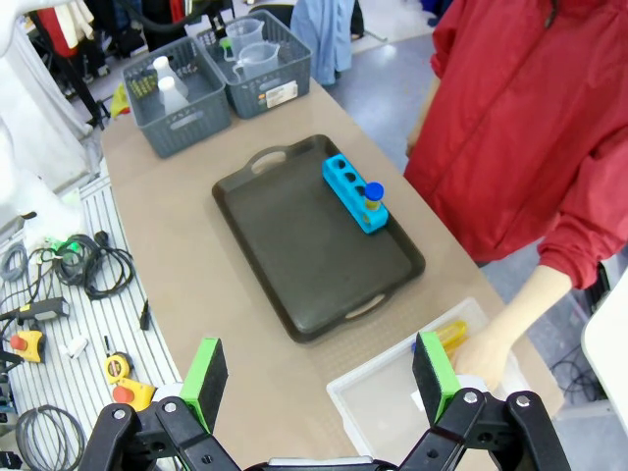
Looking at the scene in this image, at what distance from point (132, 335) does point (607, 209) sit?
3.206 ft

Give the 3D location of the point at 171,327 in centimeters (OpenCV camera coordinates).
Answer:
(-27.4, 16.2, 63.1)

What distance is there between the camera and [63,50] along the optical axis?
134.0cm

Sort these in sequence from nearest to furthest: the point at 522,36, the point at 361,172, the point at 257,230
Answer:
the point at 522,36
the point at 257,230
the point at 361,172

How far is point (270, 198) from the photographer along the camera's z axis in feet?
2.43

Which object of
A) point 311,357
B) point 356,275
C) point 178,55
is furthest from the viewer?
point 178,55

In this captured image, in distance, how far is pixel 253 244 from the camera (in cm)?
69.5

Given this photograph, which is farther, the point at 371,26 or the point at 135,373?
the point at 371,26

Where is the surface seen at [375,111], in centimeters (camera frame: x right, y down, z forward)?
(37.3, -80.5, 207.4)

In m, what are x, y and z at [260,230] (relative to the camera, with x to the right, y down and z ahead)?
(-0.108, -0.025, 0.708)

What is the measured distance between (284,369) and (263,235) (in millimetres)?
264

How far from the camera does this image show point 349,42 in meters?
1.87

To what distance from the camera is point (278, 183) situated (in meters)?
0.75

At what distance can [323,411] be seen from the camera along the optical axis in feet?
1.83

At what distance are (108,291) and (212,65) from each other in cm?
61.9

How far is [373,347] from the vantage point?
1.980 feet

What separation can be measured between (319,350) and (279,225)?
260 mm

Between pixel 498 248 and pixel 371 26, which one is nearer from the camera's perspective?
pixel 498 248

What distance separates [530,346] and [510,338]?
0.18 meters

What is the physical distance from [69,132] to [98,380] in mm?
1772

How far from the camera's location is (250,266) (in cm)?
64.7

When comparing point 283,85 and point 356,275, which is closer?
point 356,275

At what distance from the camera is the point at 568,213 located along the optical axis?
1.487 ft
